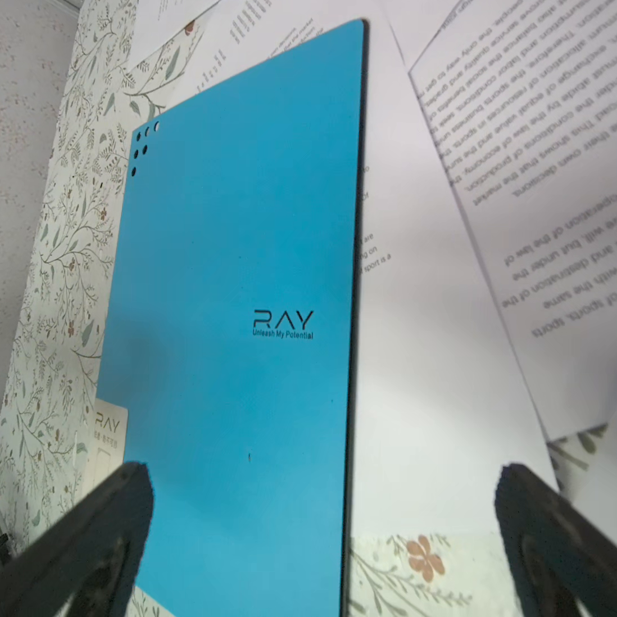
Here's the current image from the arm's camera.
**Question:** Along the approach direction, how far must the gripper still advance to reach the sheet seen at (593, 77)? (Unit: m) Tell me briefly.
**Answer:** Still 0.081 meters.

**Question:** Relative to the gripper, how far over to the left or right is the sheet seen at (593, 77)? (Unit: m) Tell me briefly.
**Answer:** Looks like 0.094 meters right.

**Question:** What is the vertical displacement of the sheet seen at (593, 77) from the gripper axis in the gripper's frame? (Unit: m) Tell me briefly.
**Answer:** Move 0.085 meters up.

